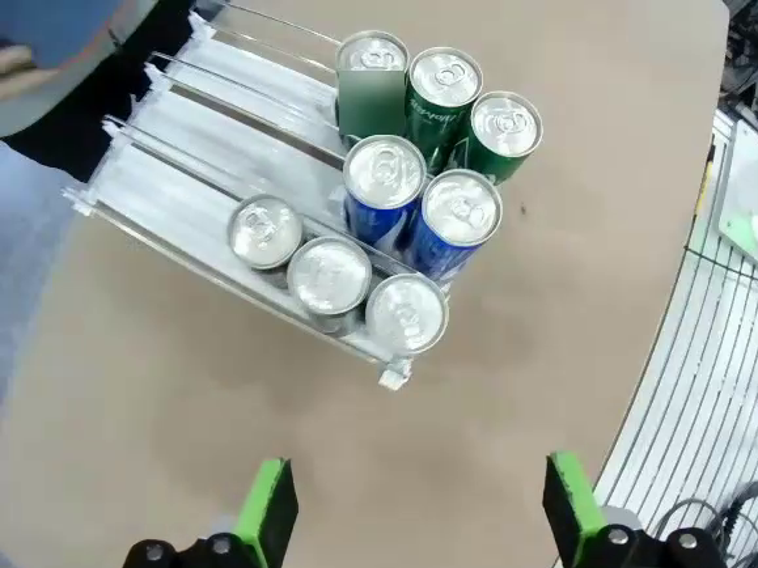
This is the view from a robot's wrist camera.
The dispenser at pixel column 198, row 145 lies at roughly 41 centimetres from the camera.
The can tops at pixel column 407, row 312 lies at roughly 30 centimetres from the camera.
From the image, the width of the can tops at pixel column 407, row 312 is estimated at 5 centimetres.
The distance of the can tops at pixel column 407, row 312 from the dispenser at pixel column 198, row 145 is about 29 centimetres.
